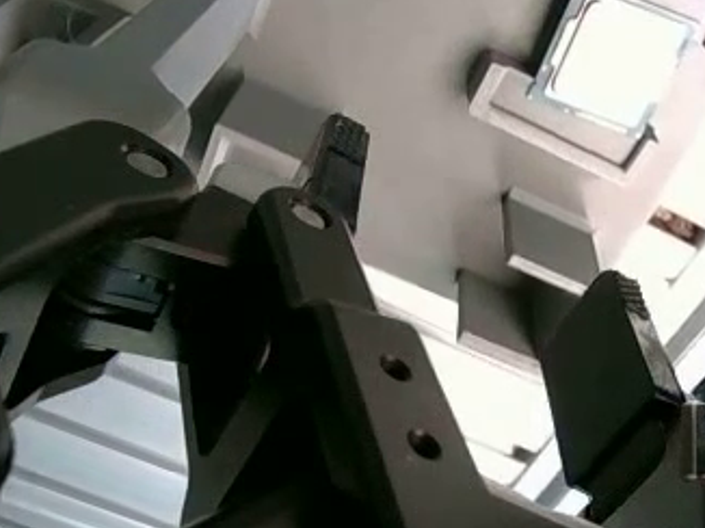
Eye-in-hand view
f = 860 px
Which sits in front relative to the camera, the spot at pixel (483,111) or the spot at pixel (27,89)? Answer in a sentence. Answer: For the spot at pixel (483,111) versus the spot at pixel (27,89), closer to the camera is the spot at pixel (27,89).
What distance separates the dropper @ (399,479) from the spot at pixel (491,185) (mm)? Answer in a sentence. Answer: I can't spot any dropper.
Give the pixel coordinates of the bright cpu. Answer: (613,55)
